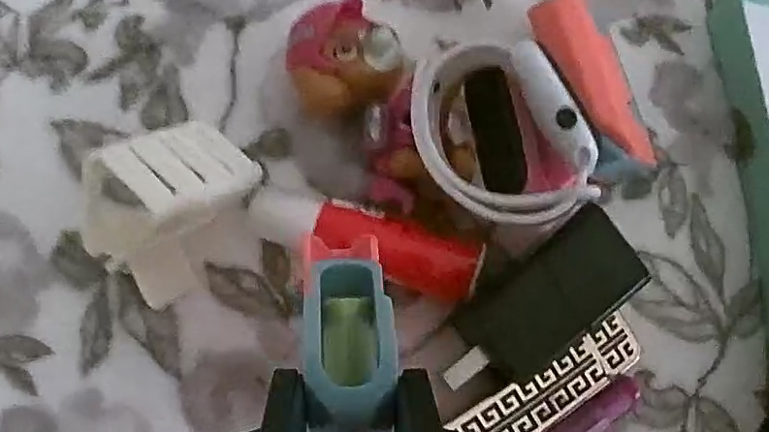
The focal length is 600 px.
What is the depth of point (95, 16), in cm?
22.6
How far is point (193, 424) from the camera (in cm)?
18.4
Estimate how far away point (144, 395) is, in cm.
18.6
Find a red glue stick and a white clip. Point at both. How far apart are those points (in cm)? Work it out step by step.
Red glue stick: pixel (429, 262), depth: about 17.6 cm
White clip: pixel (164, 184), depth: about 15.7 cm
Difference across the image: about 7.7 cm
Depth difference = 17.6 - 15.7 = 1.9 cm
Total distance = sqrt(difference across the image^2 + depth difference^2) = sqrt(7.7^2 + 1.9^2) = 7.9 cm
